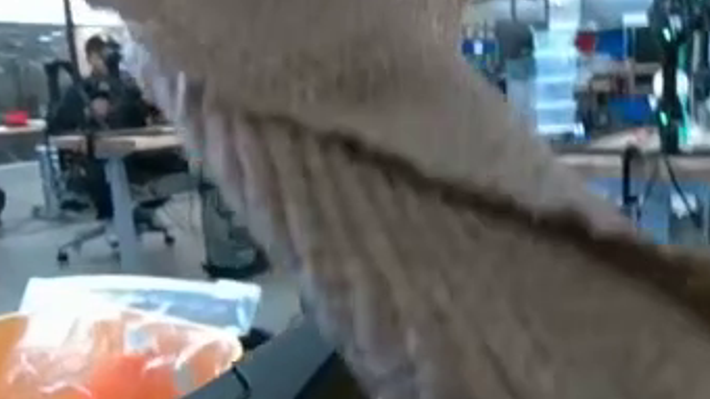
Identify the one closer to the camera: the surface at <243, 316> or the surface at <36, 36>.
the surface at <243, 316>
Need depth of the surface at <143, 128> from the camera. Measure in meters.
3.56m
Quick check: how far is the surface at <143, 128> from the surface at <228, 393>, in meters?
3.66m
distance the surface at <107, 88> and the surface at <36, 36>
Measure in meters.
1.10m
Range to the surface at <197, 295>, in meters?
0.39m
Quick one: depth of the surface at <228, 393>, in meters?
0.07m
